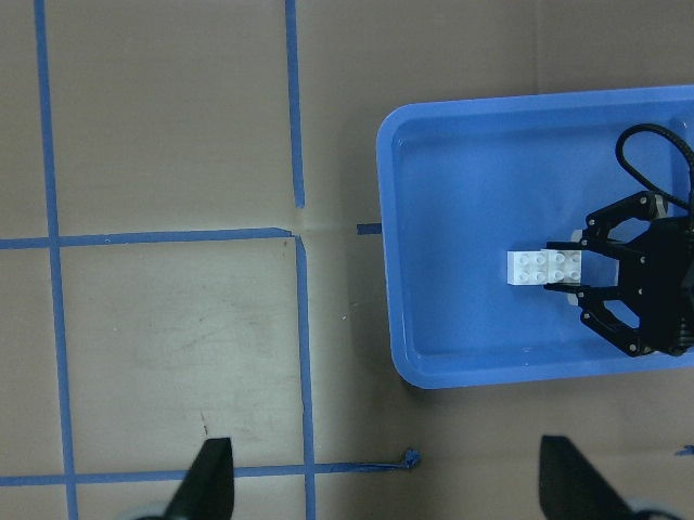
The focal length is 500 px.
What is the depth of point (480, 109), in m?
0.463
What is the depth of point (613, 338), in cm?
40.2
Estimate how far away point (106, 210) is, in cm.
49.4
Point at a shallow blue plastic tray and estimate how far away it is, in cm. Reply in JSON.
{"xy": [485, 178], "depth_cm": 49.6}
